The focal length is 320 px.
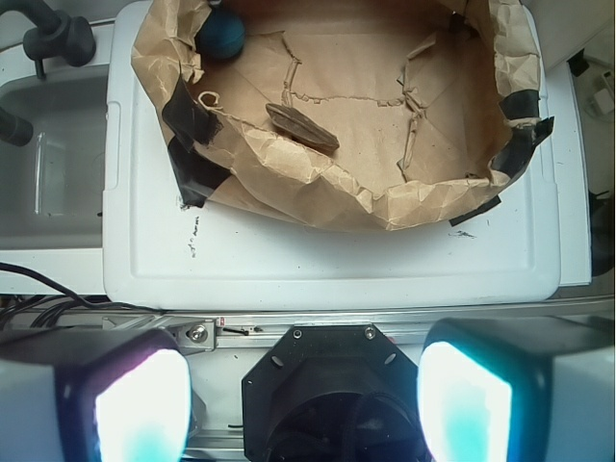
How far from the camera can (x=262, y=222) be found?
0.285 metres

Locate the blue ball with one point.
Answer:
(220, 34)

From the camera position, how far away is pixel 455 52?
0.282m

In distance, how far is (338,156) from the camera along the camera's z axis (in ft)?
0.942

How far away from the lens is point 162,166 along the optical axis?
0.289 m

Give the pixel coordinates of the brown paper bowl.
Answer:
(319,197)

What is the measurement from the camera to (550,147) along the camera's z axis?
10.99 inches
